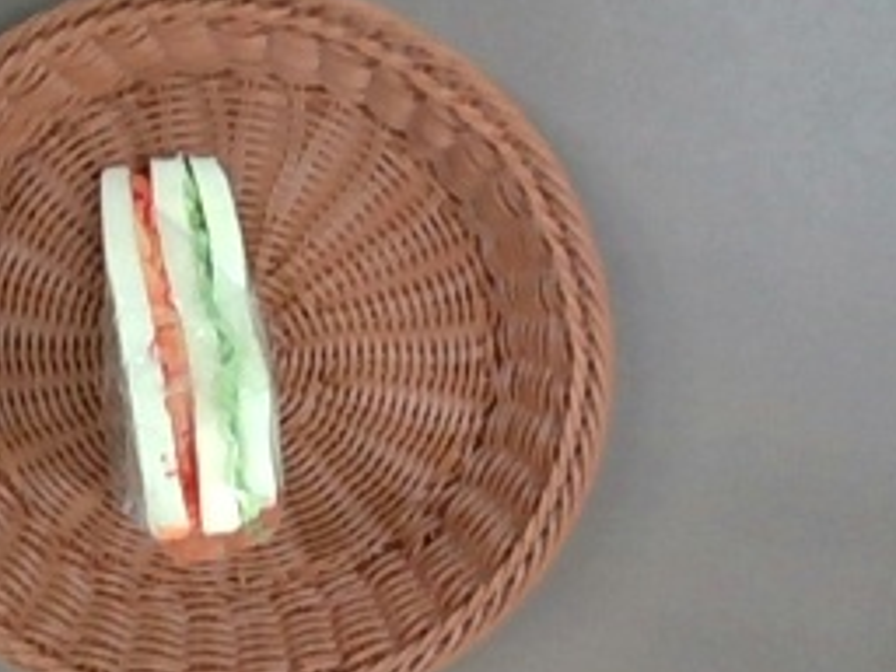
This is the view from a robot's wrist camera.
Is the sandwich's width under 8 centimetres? Yes.
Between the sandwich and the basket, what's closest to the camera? The nearer one is the sandwich.
